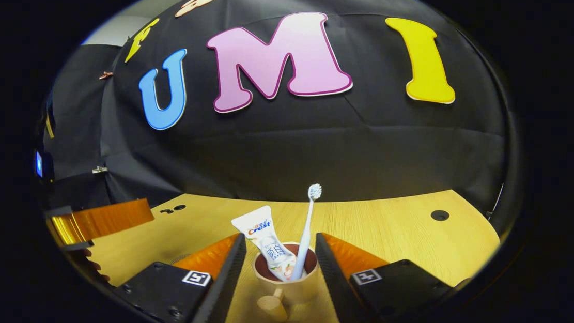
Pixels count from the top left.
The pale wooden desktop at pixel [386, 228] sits twenty-five centimetres from the camera.
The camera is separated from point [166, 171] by fifty-nine centimetres.
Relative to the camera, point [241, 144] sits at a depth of forty-five centimetres.
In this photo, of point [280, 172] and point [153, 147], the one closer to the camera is point [280, 172].
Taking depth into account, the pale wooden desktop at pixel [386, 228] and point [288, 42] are fifty centimetres apart.
